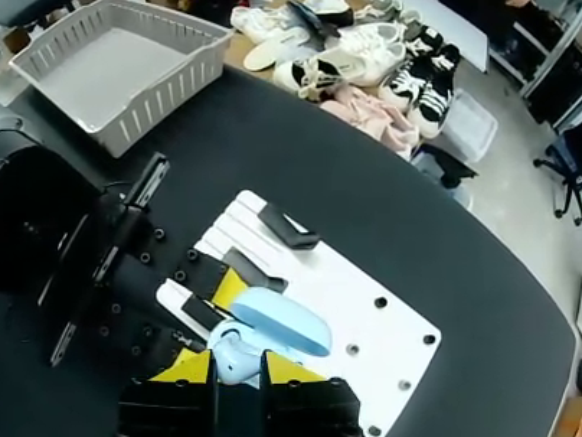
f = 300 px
which one closer to camera, the spot at x=281, y=199 or the spot at x=394, y=20?
the spot at x=281, y=199

Is the spot at x=156, y=235 nearer the camera than the spot at x=33, y=393 is? (yes/no)
yes

What is the distance between the camera and the spot at x=405, y=382 (centimetres)? Round it. Spell it out.
twenty-nine centimetres

Which would the camera see as farther away: the spot at x=414, y=120 or the spot at x=190, y=219?
the spot at x=414, y=120

Compute the norm of the vector from the spot at x=414, y=120 to the spot at x=405, y=382. (Unit: centimetres) Round it. Spell it out.
sixty-eight centimetres

